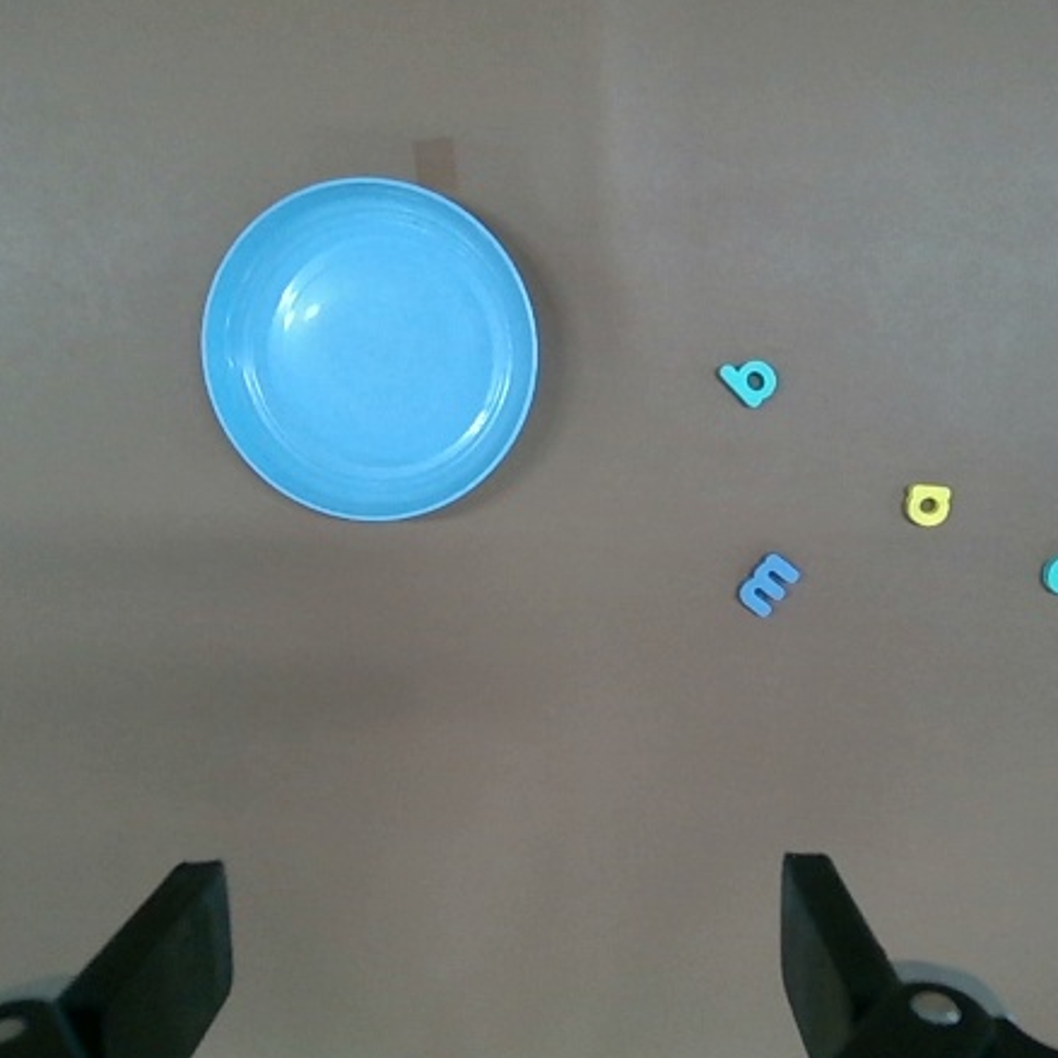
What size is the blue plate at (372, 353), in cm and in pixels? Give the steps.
Actual size ≈ 19.7 cm
Edges: (369, 179), (369, 519)
Apparent size = 519 - 179 = 340 px
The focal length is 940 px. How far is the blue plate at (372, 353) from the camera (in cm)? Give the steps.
Distance = focal length * actual size / apparent size = 940 * 19.7 / 340 = 54.5 cm
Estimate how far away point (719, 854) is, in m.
0.619
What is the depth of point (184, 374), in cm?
57.4
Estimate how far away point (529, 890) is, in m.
0.626
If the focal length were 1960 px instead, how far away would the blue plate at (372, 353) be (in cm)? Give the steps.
Distance = focal length * actual size / apparent size = 1960 * 19.7 / 340 = 113.6 cm
